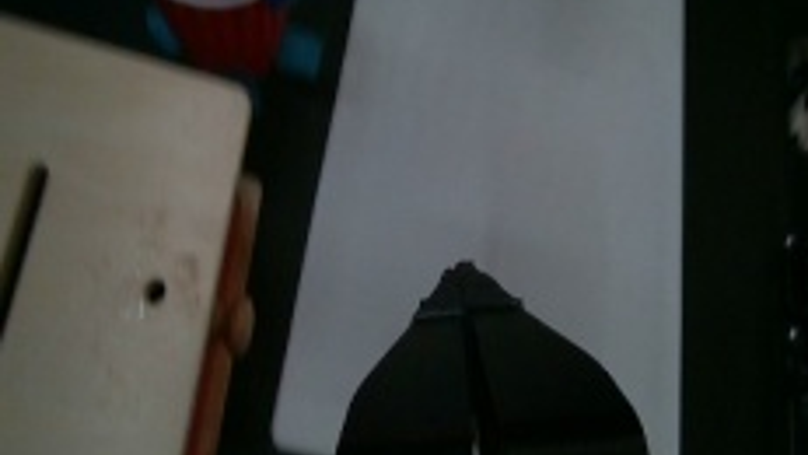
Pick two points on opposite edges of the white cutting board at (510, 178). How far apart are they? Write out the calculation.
True size ≈ 25.5 cm
Edges: (331, 143), (681, 213)
Size in pixels = √((681 - 331)² + (213 - 143)²) = 357 px
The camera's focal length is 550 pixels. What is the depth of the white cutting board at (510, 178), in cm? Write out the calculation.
Depth = focal length · true size / size in pixels = 550 · 25.5 / 357 = 39.3 cm
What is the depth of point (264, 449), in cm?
30.1
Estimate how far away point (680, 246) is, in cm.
39.8
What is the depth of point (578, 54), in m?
0.422
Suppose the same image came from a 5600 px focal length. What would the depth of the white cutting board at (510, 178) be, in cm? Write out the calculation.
Depth = focal length · true size / size in pixels = 5600 · 25.5 / 357 = 400.0 cm
